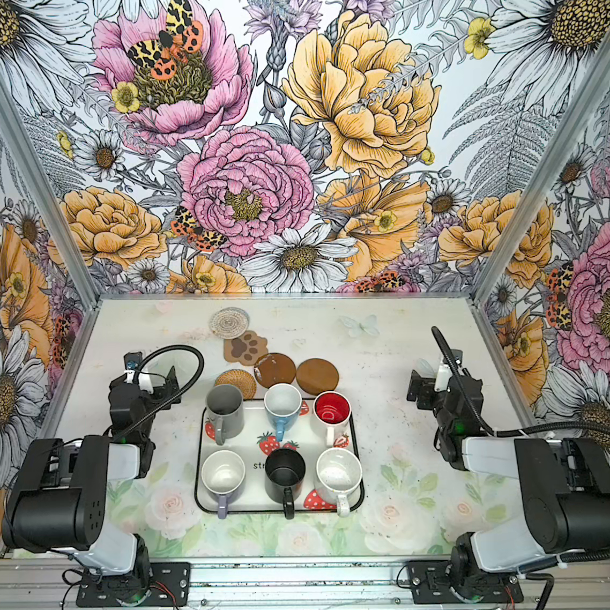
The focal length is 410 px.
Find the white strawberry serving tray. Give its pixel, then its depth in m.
(305, 434), 0.951 m
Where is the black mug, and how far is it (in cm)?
(285, 468), 87.9 cm
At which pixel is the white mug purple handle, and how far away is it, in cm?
(223, 473), 87.5 cm
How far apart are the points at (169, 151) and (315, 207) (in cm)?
38.2
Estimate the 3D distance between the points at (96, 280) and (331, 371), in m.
0.76
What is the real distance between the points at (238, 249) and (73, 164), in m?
0.46
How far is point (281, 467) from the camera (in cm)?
88.4
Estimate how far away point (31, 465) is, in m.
0.49
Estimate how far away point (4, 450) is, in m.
0.87
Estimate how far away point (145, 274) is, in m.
1.23
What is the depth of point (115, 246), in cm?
115.6
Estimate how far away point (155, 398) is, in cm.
85.2
